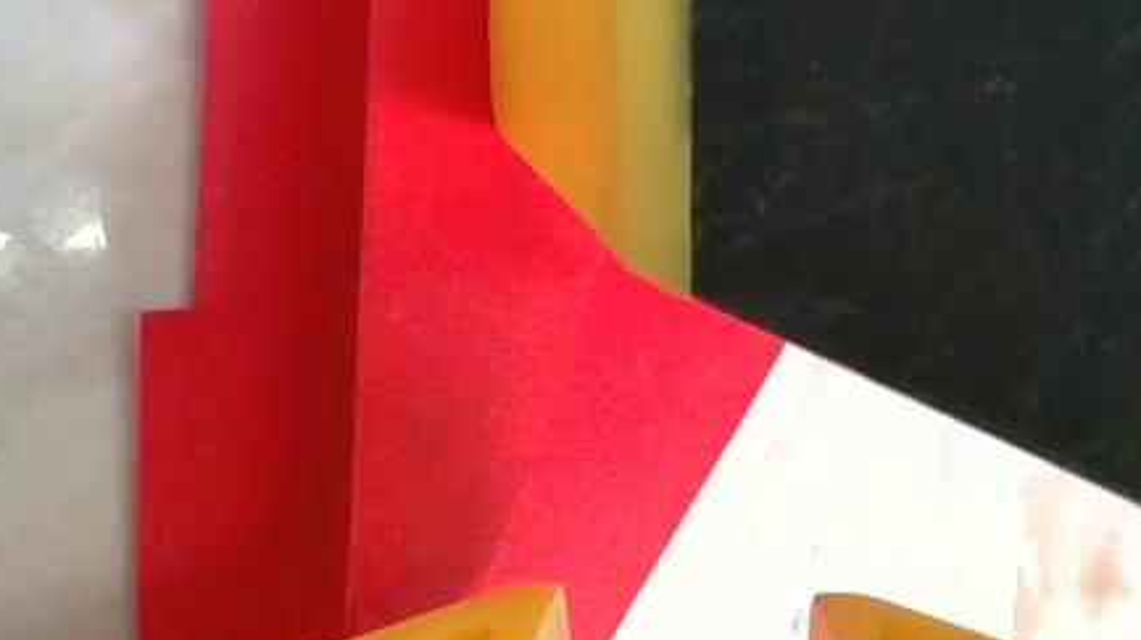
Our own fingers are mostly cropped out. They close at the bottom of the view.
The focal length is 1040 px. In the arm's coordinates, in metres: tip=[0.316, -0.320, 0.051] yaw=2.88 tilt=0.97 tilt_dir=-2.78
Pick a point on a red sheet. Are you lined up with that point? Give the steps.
Red sheet: pixel (412, 401)
Going straight down, the gripper lands at: (457, 573)
Error right in the image ≈ -0.006 m
Error up in the image ≈ 0.019 m
Image right, in the arm's axes = (cos(yaw), sin(yaw)) = (cos(2.88), sin(2.88)) = (-0.966, 0.259)
Image up, in the arm's axes = (-sin(yaw), cos(yaw)) = (-0.259, -0.966)
Move = error right · image right + error up · image up = -0.006 · (-0.966, 0.259) + 0.019 · (-0.259, -0.966) = (0.001, -0.020) m
Target = tip + move = (0.316, -0.320) + (0.001, -0.020) = (0.317, -0.340) m
Distance to move = √(0.001² + (-0.020)²) = 0.02002 m
Lined up (within 0.02 m)? 0.02002 ≥ 0.02, so no
